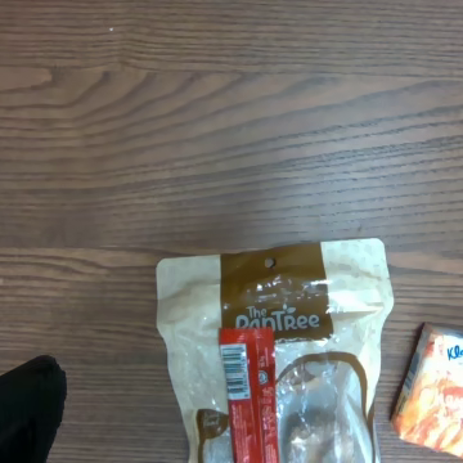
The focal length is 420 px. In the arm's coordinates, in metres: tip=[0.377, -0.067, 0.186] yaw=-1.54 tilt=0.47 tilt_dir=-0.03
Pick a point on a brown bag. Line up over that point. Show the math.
Brown bag: pixel (277, 296)
Spot straight below the gripper: (268, 288)
Gap right in the picture ≈ 0.005 m
Gap up in the picture ≈ -0.005 m
Picture right, in the arm's axes = (cos(yaw), sin(yaw)) = (cos(-1.54), sin(-1.54)) = (0.031, -1.000)
Picture up, in the arm's axes = (-sin(yaw), cos(yaw)) = (1.000, 0.031)
Move = gap right × picture right + gap up × picture up = 0.005 × (0.031, -1.000) + (-0.005) × (1.000, 0.031) = (-0.005, -0.005) m
New position = tip + move = (0.377, -0.067) + (-0.005, -0.005) = (0.372, -0.072) m
Distance to move = √((-0.005)² + (-0.005)²) = 0.007 m
Lined up before the move (within 0.02 m)? 0.007 < 0.02, so yes
